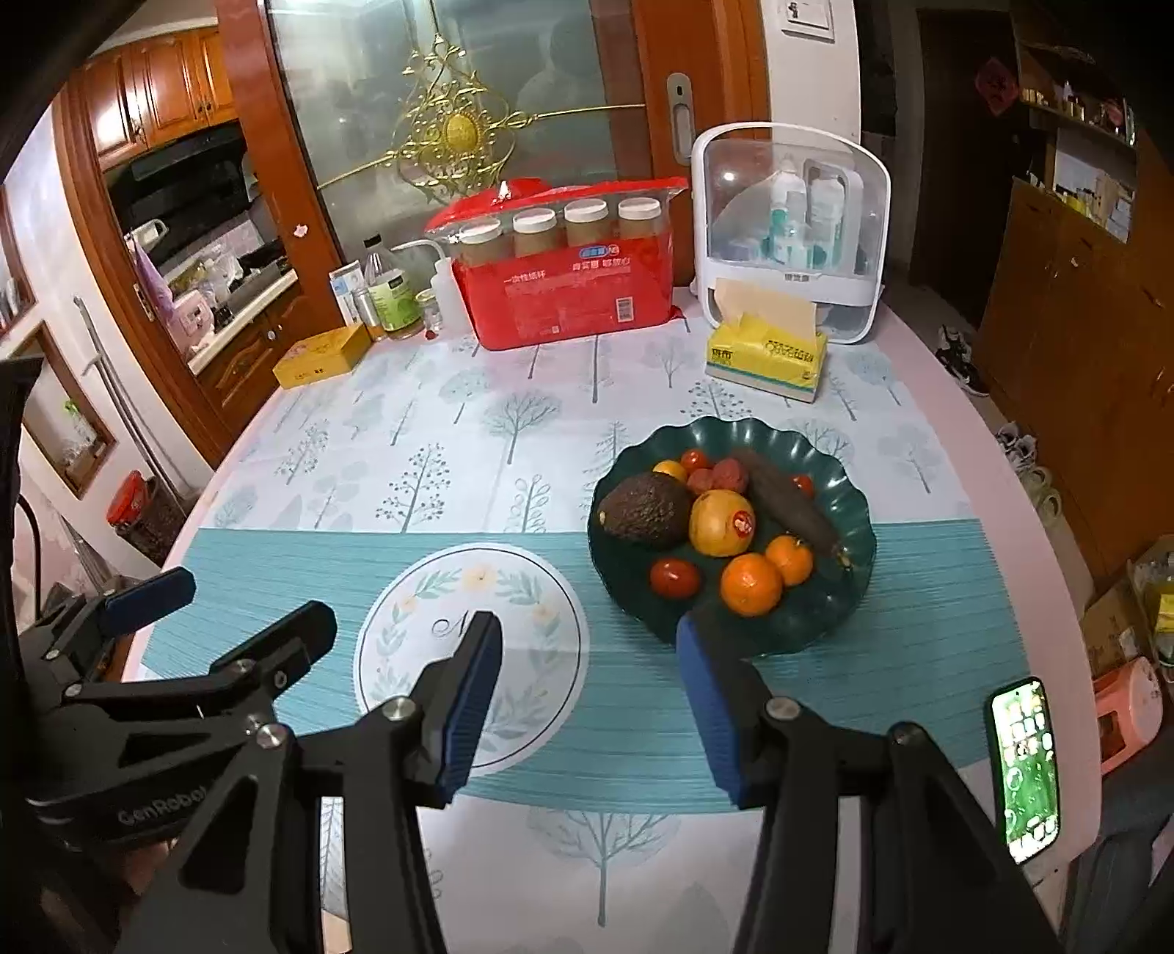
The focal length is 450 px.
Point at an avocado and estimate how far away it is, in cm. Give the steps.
Pixel: (646, 508)
Edge pixels: (604, 497), (689, 518)
Size in pixels = sqrt((689 - 604)**2 + (518 - 497)**2) = 88 px
Real size ~ 6.7 cm
Depth = focal length * real size / size in pixels = 450 * 6.7 / 88 = 34.3 cm
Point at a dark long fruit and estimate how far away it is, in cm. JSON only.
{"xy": [776, 492], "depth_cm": 32.4}
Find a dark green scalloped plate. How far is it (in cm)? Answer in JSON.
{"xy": [808, 610], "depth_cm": 29.3}
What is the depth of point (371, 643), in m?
0.34
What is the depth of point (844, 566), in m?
0.31
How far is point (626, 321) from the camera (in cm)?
58.7
